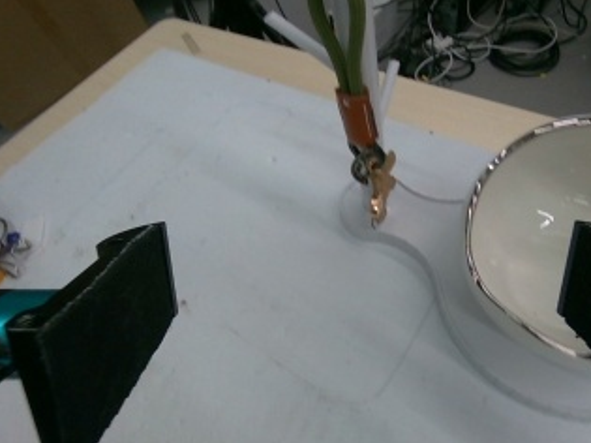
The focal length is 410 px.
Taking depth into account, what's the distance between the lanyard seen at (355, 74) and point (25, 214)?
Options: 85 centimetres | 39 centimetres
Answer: 39 centimetres
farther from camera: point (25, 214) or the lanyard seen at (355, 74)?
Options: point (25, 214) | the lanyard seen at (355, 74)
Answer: point (25, 214)
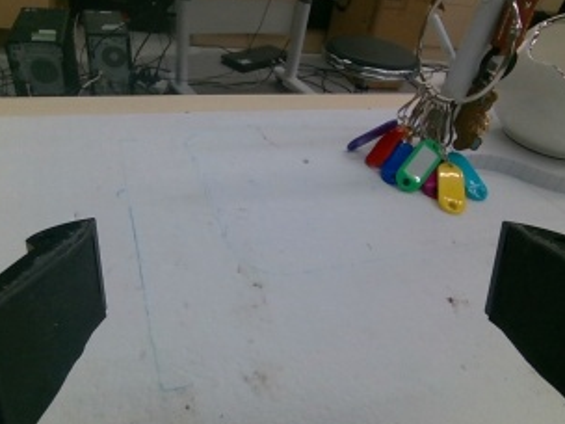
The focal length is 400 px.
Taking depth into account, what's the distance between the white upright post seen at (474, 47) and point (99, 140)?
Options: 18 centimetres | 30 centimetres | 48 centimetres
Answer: 30 centimetres
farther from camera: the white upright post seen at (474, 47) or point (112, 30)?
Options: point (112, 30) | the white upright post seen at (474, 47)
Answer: point (112, 30)
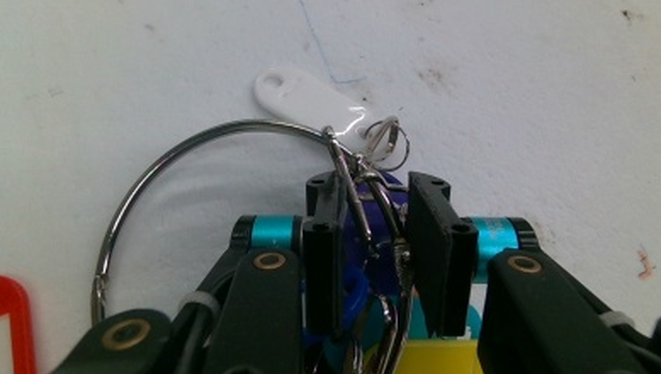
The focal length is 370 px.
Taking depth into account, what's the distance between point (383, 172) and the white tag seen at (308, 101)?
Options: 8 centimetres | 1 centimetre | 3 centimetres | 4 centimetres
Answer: 4 centimetres
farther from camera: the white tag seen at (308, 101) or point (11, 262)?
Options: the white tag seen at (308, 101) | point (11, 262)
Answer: the white tag seen at (308, 101)
